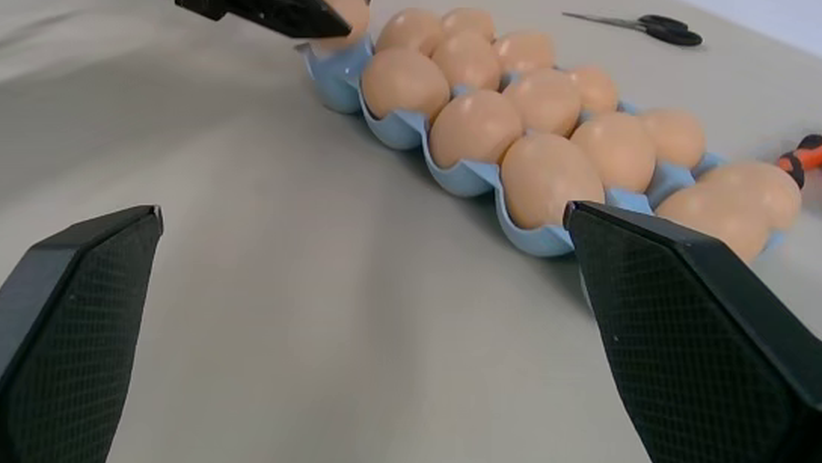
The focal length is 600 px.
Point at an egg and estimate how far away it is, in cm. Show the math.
Location: (548, 172)
Opposite edges: (507, 198), (586, 158)
Apparent span = sqrt((586 - 507)^2 + (198 - 158)^2) = 89 px
Physical span ≈ 4.2 cm
Distance from the camera = focal length * physical span / apparent span = 600 * 4.2 / 89 = 28.3 cm
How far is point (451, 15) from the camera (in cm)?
39.8
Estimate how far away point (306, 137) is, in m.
0.332
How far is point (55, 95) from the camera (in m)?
0.333
